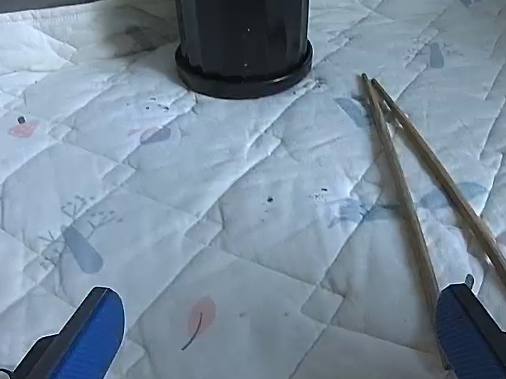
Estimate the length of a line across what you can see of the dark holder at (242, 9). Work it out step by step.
Real span ~ 9.8 cm
Edges: (177, 19), (307, 16)
Apparent span = sqrt((307 - 177)**2 + (19 - 16)**2) = 130 px
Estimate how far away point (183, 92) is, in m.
0.336
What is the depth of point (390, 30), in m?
0.412
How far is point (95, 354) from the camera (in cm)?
9.2
